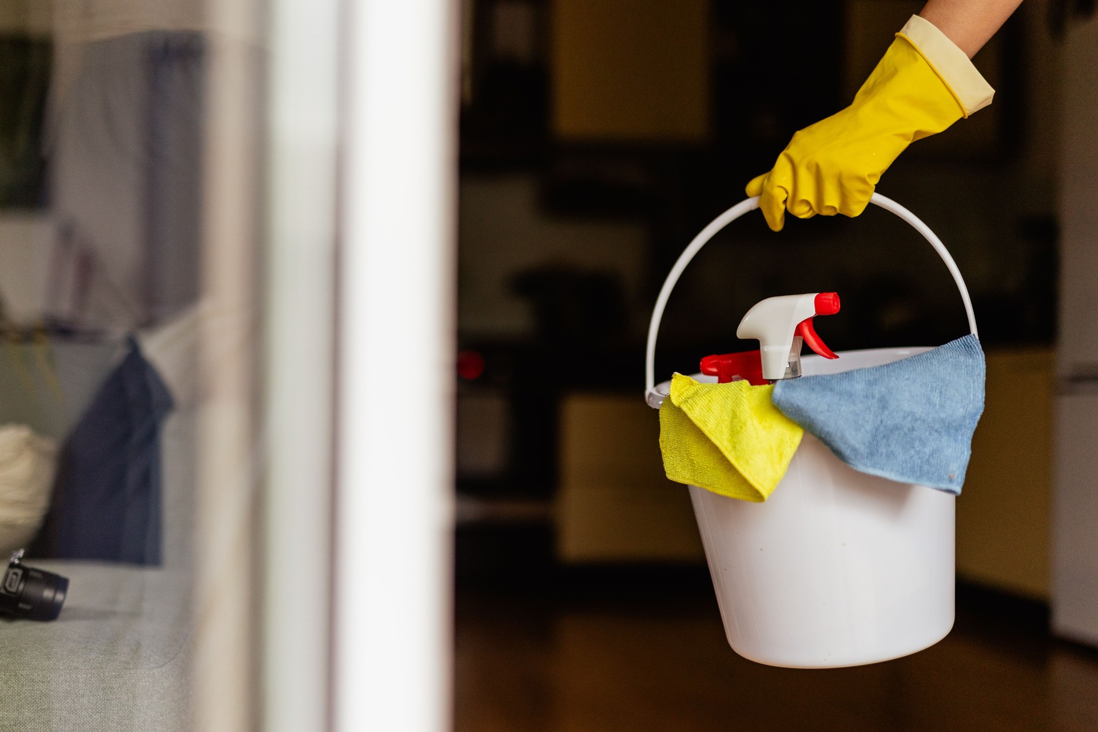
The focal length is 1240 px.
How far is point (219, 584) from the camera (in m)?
1.192
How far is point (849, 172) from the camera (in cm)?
113.3
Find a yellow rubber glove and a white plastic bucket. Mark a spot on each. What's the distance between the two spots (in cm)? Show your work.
Yellow rubber glove: at (872, 127), depth ≈ 113.9 cm
White plastic bucket: at (827, 537), depth ≈ 108.6 cm
Offset across the image ≈ 37.2 cm
Depth offset = 113.9 − 108.6 = 5.3 cm
Distance = √(offset across the image² + depth offset²) = √(37.2² + 5.3²) = 37.6 cm
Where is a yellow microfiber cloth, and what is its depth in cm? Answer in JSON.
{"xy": [726, 438], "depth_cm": 104.2}
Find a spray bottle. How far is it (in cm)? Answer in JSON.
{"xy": [775, 339], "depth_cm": 109.6}
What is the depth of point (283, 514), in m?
1.182
